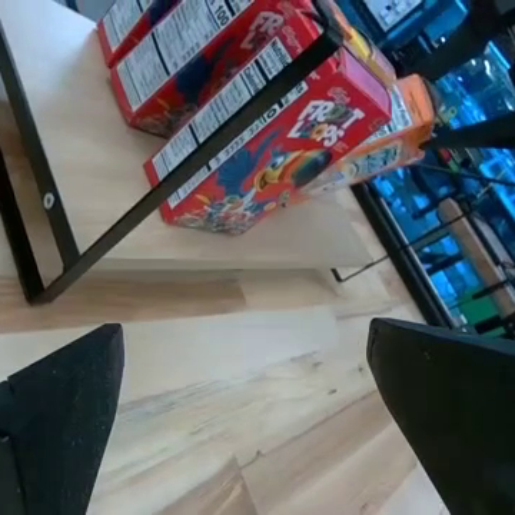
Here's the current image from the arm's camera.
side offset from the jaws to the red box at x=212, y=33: left 0.2 inches
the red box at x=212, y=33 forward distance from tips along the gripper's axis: 6.1 inches
